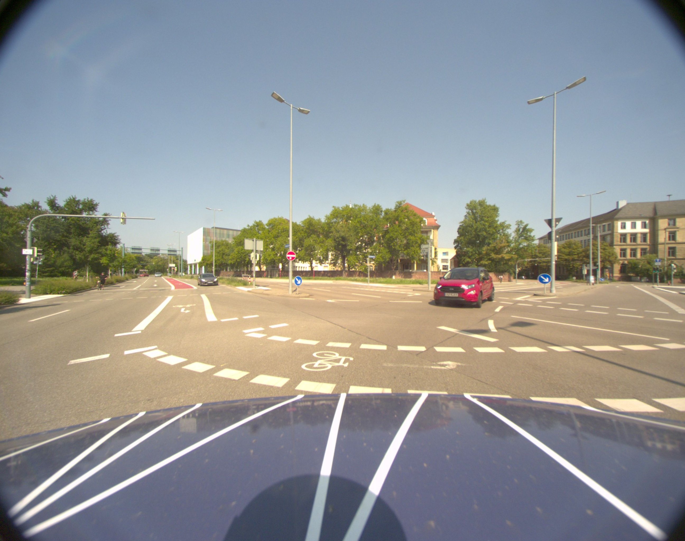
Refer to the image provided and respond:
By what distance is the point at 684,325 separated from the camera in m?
7.03

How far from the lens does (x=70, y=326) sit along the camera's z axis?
25.7 feet

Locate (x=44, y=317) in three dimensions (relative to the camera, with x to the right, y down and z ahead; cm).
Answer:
(-1187, 176, 954)

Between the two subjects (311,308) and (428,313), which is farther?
(311,308)

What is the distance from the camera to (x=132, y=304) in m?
12.8

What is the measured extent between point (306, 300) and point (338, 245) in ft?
92.2

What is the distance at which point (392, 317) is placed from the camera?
8.67 meters

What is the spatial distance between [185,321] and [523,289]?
102 feet

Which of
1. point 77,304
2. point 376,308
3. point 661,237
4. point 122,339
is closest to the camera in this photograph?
point 122,339

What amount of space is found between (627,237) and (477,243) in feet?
163

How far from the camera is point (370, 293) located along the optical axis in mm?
17836

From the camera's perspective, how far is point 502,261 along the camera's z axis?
58.8 metres

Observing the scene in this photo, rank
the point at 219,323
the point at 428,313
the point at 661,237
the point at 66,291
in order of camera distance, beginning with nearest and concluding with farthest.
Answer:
1. the point at 219,323
2. the point at 428,313
3. the point at 66,291
4. the point at 661,237

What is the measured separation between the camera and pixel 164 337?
6345 millimetres

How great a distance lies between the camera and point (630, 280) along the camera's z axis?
2808 inches

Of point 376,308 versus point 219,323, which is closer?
point 219,323

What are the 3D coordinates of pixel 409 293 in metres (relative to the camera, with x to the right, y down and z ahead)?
(4.72, 1.48, 17.28)

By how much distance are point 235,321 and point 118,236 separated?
73.2m

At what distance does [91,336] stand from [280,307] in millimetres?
6095

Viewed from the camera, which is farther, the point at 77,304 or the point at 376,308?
the point at 77,304

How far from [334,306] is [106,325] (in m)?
8.15

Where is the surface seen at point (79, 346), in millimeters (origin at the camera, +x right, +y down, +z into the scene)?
(-6226, 1722, 5656)

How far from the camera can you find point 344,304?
11458 millimetres
